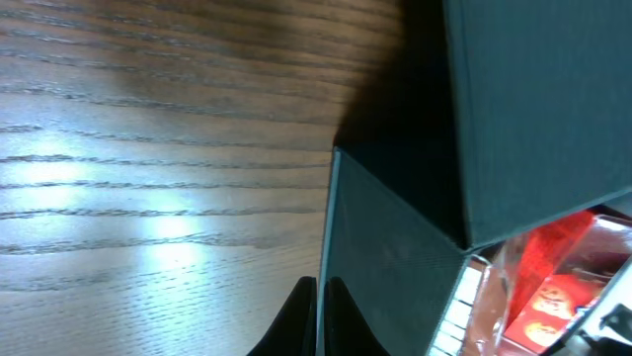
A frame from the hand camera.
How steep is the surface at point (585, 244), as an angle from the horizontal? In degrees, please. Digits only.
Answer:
53
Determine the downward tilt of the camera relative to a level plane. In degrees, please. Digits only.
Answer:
50
